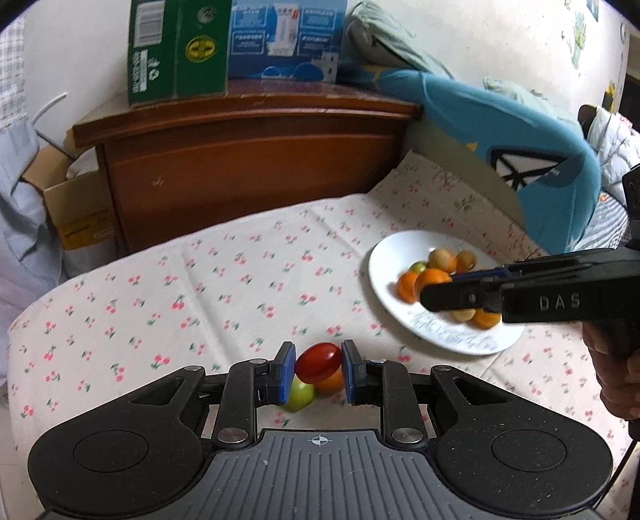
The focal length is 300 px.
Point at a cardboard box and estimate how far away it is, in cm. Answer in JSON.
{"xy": [179, 40], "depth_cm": 21.0}
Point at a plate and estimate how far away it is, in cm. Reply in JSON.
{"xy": [392, 257], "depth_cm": 35.2}
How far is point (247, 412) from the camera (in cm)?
6.9
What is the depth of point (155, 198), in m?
0.33
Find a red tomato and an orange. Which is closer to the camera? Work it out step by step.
Red tomato: at (321, 360), depth ~ 14.1 cm
Orange: at (405, 284), depth ~ 29.3 cm
Depths: 14.1 < 29.3
Closer to the camera: red tomato
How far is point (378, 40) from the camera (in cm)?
39.9
